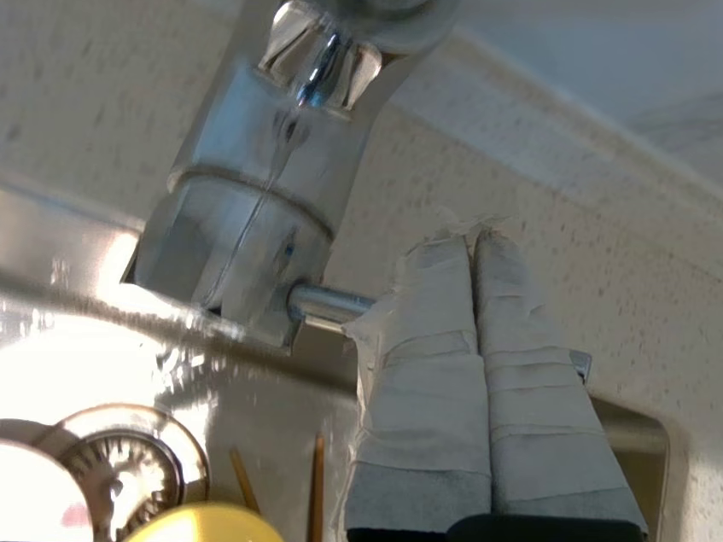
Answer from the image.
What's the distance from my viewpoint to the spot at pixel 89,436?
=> I'd estimate 0.369 m.
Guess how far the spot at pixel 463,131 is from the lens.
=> Around 0.244 m.
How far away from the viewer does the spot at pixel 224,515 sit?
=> It's roughly 0.360 m from the lens.
